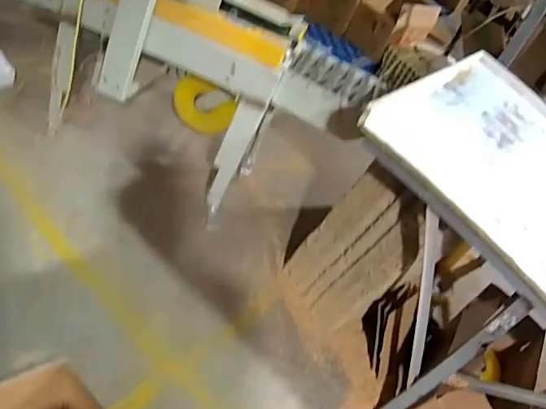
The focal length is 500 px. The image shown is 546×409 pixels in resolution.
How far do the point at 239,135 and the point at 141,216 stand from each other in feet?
1.486

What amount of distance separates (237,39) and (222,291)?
79.5cm

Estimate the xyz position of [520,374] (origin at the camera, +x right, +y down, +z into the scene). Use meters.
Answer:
(0.862, 0.545, 1.481)

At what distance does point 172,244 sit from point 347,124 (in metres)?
0.690

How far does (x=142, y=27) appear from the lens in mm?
1421

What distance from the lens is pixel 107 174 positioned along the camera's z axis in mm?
1802

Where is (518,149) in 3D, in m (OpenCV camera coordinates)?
(0.826, -0.197, 1.527)

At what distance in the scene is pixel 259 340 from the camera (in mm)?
1493

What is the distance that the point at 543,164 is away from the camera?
154.6 cm

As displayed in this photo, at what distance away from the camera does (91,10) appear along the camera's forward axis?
152.1cm

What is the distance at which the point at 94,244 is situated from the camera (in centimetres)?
157.1

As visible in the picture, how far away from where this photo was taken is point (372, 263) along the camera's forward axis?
148.1 cm

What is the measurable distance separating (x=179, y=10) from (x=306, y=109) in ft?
1.661

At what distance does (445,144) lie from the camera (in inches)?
50.43

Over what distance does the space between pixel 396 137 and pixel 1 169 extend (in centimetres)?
140.3

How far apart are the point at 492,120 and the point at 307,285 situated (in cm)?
85.0

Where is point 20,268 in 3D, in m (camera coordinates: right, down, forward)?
(-0.801, 0.193, 1.439)

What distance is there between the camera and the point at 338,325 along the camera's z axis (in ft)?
5.317
